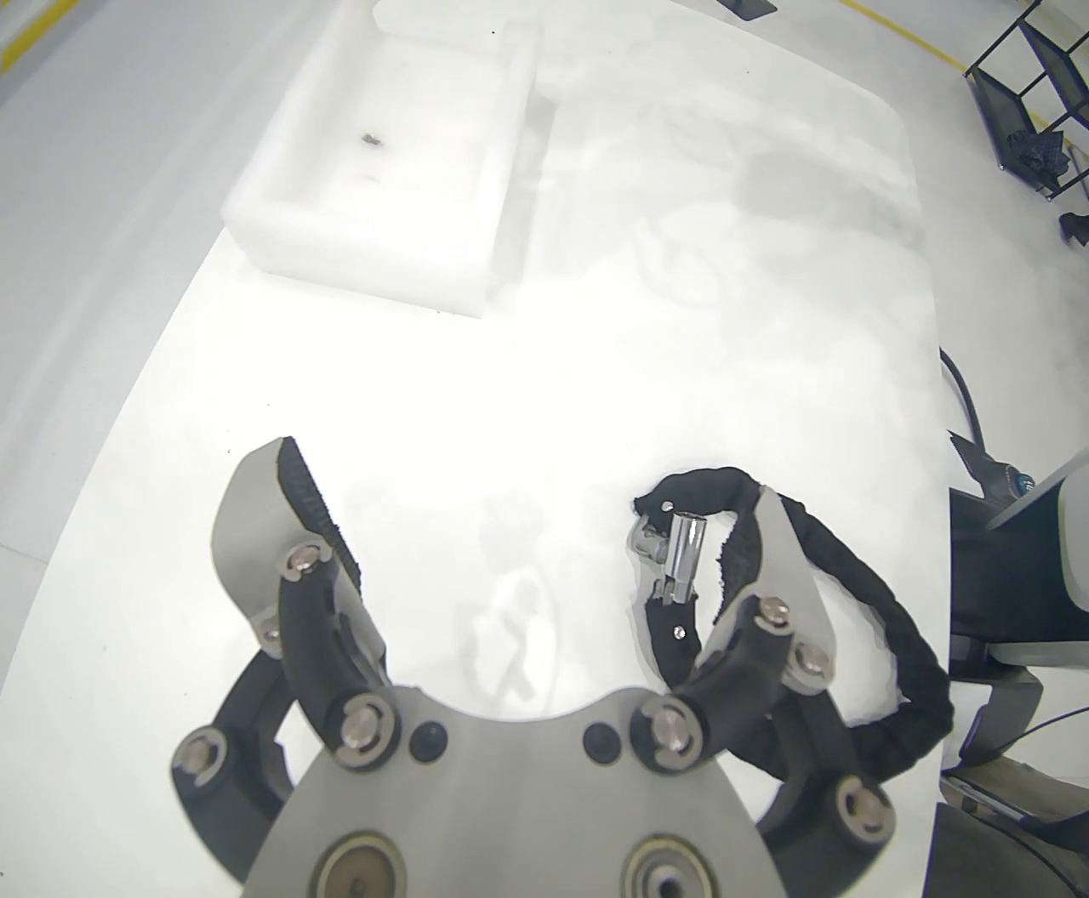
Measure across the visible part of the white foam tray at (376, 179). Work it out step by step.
True size ~ 15.8 cm
Edges: (272, 120), (510, 173)
Size in pixels = sqrt((510 - 272)**2 + (173 - 120)**2) = 244 px
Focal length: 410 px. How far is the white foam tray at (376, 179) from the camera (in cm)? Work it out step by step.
Distance = focal length * true size / size in pixels = 410 * 15.8 / 244 = 26.5 cm
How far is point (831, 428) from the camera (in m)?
0.31
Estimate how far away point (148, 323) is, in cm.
27.8
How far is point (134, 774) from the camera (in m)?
0.18
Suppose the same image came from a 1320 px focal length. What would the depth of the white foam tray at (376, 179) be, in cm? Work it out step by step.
Distance = focal length * true size / size in pixels = 1320 * 15.8 / 244 = 85.5 cm
